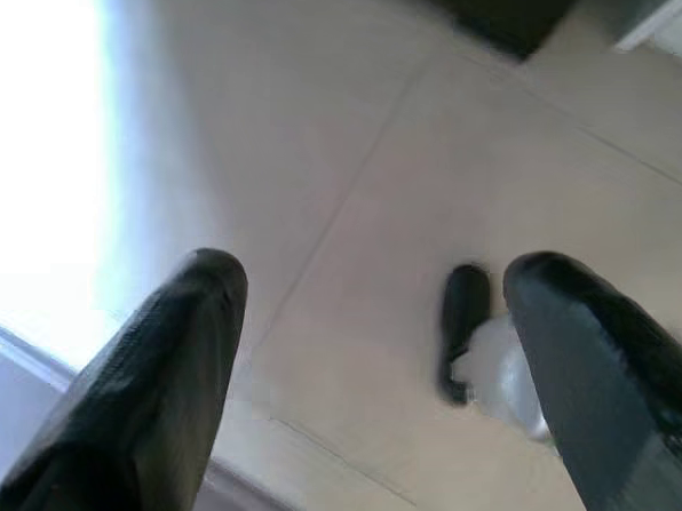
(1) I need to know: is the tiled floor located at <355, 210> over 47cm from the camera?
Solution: Yes
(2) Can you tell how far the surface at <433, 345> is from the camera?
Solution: 64.4cm
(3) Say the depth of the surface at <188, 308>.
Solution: 7.3cm
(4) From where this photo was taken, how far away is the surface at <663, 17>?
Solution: 56.0cm
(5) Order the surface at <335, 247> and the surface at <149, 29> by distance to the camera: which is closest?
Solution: The surface at <335, 247>
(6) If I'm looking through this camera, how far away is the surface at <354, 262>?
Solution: 65.3cm
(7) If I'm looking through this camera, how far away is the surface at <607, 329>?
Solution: 6.7cm
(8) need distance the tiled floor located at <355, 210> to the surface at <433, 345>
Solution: 21.7cm
